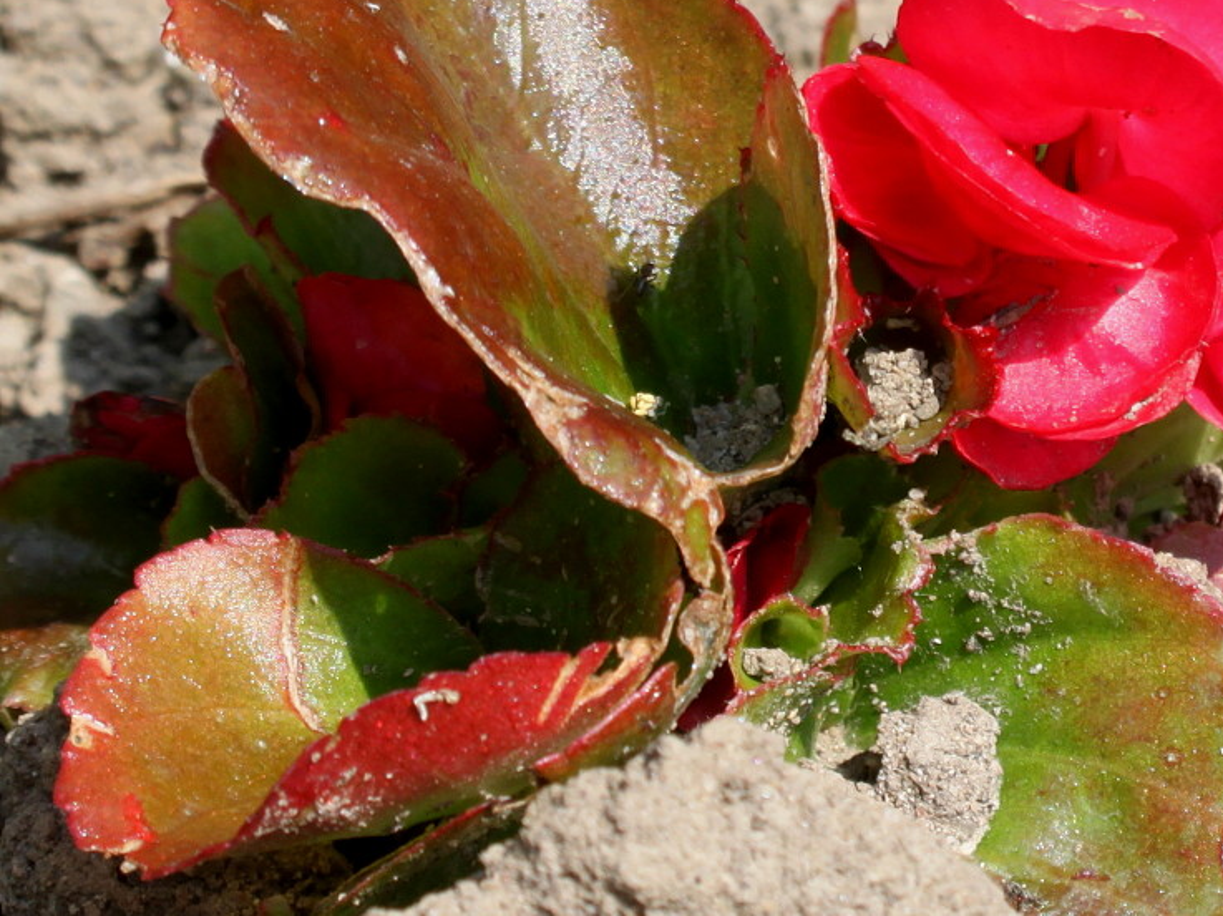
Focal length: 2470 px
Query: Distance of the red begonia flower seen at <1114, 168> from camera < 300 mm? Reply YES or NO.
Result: YES
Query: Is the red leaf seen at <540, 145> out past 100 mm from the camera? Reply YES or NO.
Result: YES
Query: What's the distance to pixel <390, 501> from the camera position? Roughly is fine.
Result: 224 mm
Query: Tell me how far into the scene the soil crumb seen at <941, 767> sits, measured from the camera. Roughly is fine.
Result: 205 mm
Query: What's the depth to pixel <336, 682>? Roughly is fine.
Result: 202 mm
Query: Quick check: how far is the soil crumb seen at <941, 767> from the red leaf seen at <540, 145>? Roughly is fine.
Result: 63 mm
